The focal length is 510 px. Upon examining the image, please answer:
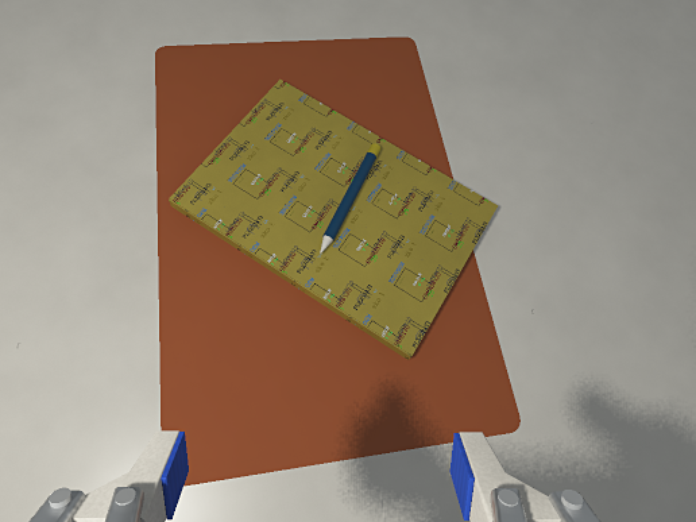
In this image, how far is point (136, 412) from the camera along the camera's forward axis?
0.349m

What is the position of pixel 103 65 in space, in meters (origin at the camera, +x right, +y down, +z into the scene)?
(-0.223, -0.178, 0.455)

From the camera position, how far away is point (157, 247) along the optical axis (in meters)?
0.395

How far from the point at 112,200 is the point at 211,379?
16.8cm

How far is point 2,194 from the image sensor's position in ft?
1.299

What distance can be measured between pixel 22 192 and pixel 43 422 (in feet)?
0.600

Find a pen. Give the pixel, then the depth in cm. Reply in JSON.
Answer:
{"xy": [350, 196], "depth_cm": 40.8}

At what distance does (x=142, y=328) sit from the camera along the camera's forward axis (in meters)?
0.370

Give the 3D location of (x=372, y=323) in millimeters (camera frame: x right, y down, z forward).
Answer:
(18, 46, 380)

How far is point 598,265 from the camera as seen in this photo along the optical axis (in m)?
0.437

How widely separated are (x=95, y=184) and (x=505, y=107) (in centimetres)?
37.7

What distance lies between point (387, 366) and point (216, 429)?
12.9cm

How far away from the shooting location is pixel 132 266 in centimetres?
38.7

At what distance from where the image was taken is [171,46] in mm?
471

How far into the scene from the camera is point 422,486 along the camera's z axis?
1.160 ft

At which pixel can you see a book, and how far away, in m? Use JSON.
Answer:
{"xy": [298, 194], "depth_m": 0.414}
